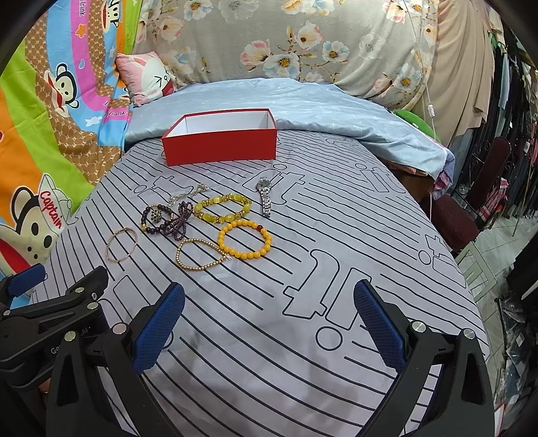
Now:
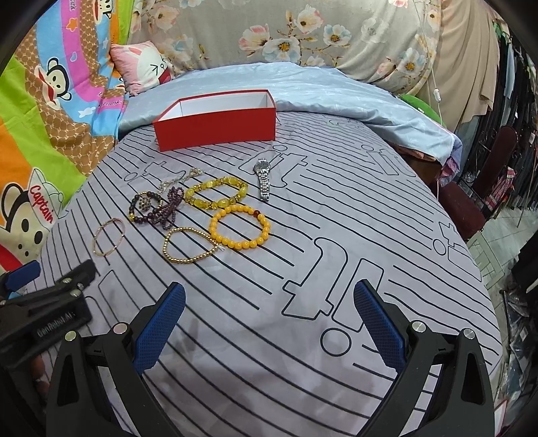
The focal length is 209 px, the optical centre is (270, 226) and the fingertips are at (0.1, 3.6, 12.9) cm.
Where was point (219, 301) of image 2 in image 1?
[228, 303]
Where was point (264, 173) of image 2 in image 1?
[266, 191]
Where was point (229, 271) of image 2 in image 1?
[236, 277]
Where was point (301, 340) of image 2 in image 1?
[299, 336]
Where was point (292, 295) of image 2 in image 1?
[291, 299]
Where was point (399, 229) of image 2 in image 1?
[387, 242]
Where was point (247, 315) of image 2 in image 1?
[253, 315]
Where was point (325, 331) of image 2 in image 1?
[319, 328]
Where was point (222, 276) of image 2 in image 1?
[230, 282]
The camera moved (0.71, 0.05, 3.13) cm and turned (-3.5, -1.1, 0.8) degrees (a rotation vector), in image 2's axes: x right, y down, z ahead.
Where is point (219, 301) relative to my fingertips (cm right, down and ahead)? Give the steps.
Same point in image 1: (228, 303)
Lens distortion: small
Without the rotation = (228, 303) rotated by (3.5, 1.1, -0.8) degrees = (234, 289)
Shift in x = 234 - 219 = 15 px
Pixels from centre = 234 - 270 = -36 px
Depth = (focal length * move right - pixels from centre * move ahead) / shift = (209 * 0.71 - (-36) * 3.13) / 15 = (148.39 - (-112.68)) / 15 = 261.07 / 15 = 17.4 cm
Right of the camera: about -4.5 cm
Down from the camera: about 6.7 cm
Offset = (right, down, depth) - fingertips = (-4.5, 6.7, 17.4) - (0.1, 3.6, 12.9) = (-4.6, 3.1, 4.5) cm
Between the fingers? no
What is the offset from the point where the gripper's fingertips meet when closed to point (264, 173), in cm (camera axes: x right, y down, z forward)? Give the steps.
Same point in image 1: (266, 191)
Lens distortion: small
Without the rotation = (266, 191) rotated by (3.5, 1.1, -0.8) degrees = (269, 178)
Shift in x = 269 - 264 = 5 px, too small to triangulate
Depth by eye: about 28.9 cm
Right of the camera = (x - centre x) * depth / focal length = (264 - 270) * 28.9 / 209 = -0.8 cm
Down from the camera = (y - centre y) * depth / focal length = (173 - 226) * 28.9 / 209 = -7.3 cm
Offset = (right, down, depth) - fingertips = (-0.8, -7.3, 28.9) - (0.1, 3.6, 12.9) = (-0.9, -10.9, 16.0) cm
Between the fingers? no
